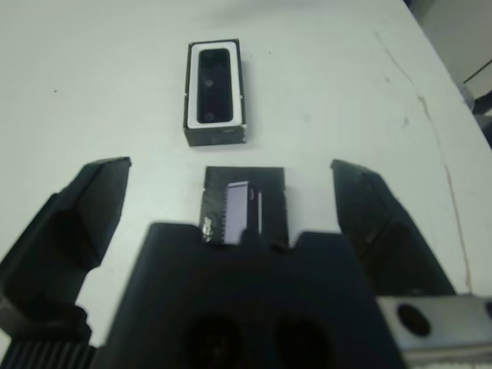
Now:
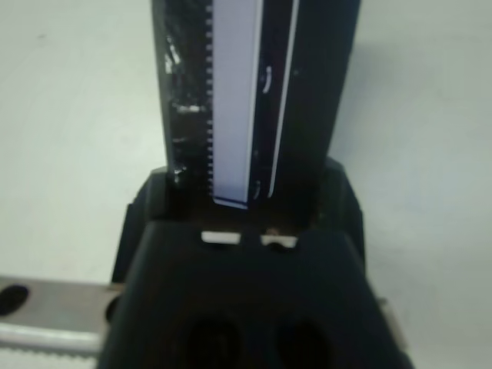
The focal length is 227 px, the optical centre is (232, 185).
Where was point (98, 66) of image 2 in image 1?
[112, 107]
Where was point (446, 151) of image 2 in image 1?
[324, 145]
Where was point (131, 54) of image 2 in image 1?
[137, 101]
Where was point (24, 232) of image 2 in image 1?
[26, 217]
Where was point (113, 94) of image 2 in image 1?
[121, 122]
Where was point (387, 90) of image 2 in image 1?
[289, 118]
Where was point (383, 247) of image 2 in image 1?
[299, 198]
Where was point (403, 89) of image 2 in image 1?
[297, 117]
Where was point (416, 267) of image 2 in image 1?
[320, 208]
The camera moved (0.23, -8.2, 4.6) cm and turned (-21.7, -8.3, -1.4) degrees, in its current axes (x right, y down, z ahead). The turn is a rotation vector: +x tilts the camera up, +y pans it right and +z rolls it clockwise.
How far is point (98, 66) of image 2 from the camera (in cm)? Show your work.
In image 1: (112, 107)
Lens distortion: small
Without the rotation = (112, 107) rotated by (21.7, 8.3, 1.4) degrees = (132, -2)
Disparity in y = -2 - 66 = -68 px
Pixels from centre = -2 - 185 = -187 px
Depth = (focal length · move down - pixels from centre · move ahead) / disparity = (227 · (-8.2) - (-187) · 4.6) / (-68) = (-1861.4 - (-860.2)) / (-68) = -1001.2 / (-68) = 14.7 cm
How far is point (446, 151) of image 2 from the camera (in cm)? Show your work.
In image 1: (324, 145)
Lens distortion: small
Without the rotation = (324, 145) rotated by (21.7, 8.3, 1.4) degrees = (387, 40)
Disparity in y = 40 - 151 = -111 px
Pixels from centre = 40 - 185 = -145 px
Depth = (focal length · move down - pixels from centre · move ahead) / disparity = (227 · (-8.2) - (-145) · 4.6) / (-111) = (-1861.4 - (-667)) / (-111) = -1194.4 / (-111) = 10.8 cm
